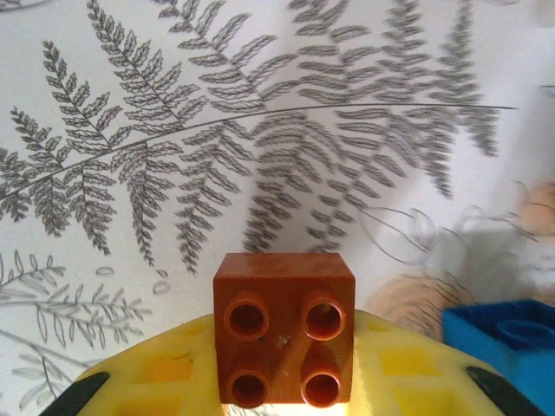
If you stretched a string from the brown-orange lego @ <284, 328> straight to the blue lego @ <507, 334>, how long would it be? 2.4 inches.
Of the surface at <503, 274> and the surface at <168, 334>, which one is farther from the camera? The surface at <503, 274>.
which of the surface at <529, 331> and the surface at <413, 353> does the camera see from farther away The surface at <529, 331>.
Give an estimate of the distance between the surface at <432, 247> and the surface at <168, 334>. 3.2 inches.
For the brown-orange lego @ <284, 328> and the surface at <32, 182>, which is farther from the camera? The surface at <32, 182>.
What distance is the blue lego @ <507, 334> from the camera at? 3.5 inches.
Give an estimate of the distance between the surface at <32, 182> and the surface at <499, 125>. 5.6 inches.
